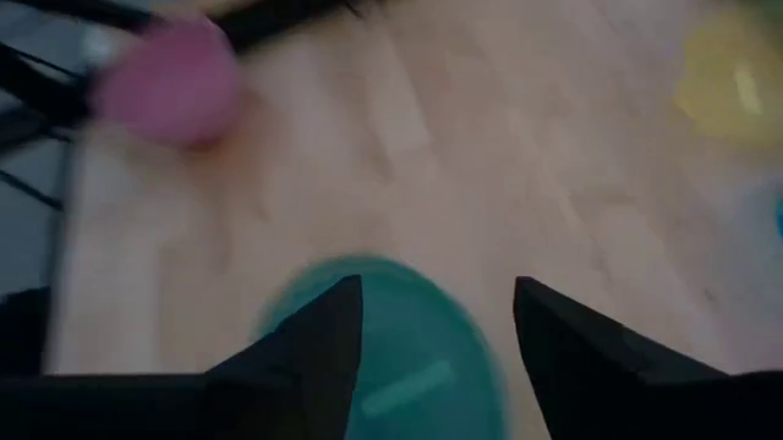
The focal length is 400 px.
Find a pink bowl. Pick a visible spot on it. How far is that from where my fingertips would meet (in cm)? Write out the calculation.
Where the fingertips would meet: at (433, 290), depth ≈ 10.9 cm
Pink bowl: at (166, 93), depth ≈ 42.0 cm
Ahead = object depth − fingertip depth = 42.0 − 10.9 = 31.1 cm
Right of the fingertips ≈ -25.3 cm
Down from the fingertips ≈ -15.6 cm
Total distance = √(ahead² + right² + down²) = √(31.1² + (-25.3)² + (-15.6)²) = 43.0 cm
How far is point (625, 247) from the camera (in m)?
0.297
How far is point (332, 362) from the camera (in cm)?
7.2
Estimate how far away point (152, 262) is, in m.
0.407
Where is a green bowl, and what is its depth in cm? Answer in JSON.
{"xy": [428, 411], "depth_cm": 27.0}
